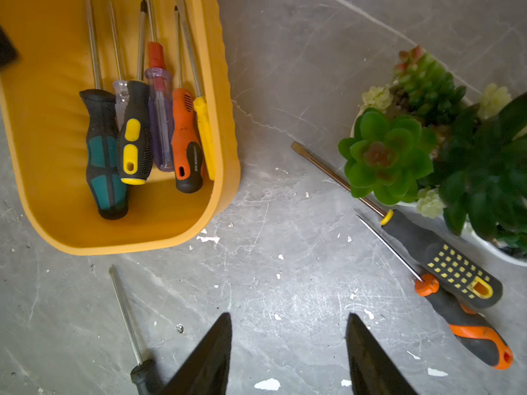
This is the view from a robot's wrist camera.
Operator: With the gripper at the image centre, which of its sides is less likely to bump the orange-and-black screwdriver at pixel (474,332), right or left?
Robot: left
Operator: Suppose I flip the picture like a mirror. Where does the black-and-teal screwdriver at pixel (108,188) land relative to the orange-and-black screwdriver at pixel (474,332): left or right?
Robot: right
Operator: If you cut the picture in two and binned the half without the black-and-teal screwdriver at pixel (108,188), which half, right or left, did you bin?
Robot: right
